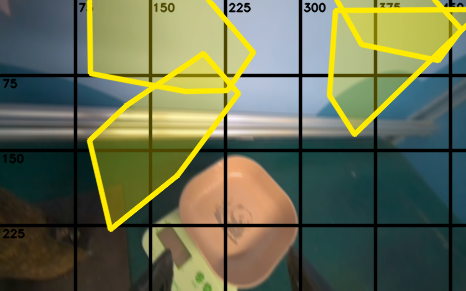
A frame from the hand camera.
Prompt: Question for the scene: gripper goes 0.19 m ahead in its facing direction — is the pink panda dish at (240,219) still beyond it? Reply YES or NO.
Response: NO

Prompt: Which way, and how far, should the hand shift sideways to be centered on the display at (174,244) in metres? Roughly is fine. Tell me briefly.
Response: Probably 0.08 m to the left.

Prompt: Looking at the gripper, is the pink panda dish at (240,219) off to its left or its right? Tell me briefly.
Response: The answer is right.

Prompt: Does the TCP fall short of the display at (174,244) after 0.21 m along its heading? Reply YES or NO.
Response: NO

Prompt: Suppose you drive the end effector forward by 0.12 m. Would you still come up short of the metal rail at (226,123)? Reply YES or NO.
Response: YES

